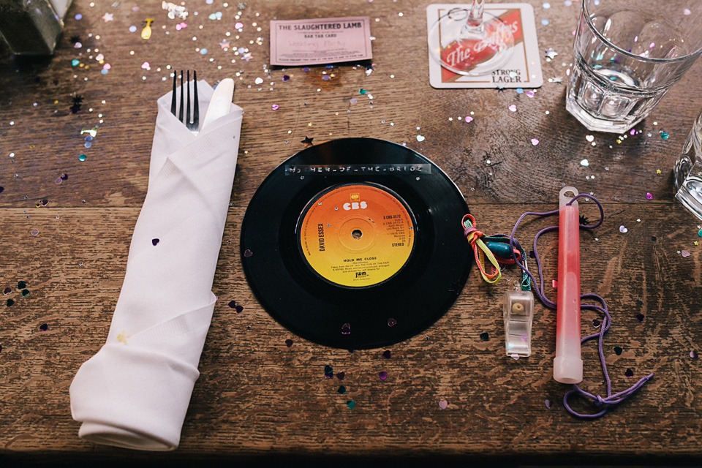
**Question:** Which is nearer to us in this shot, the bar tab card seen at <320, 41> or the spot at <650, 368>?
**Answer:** the spot at <650, 368>

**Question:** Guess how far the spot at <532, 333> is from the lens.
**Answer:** around 48.0 cm

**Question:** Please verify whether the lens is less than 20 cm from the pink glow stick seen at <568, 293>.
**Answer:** nope

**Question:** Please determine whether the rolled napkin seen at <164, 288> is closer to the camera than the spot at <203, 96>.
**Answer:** yep

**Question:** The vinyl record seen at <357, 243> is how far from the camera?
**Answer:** around 50.1 cm

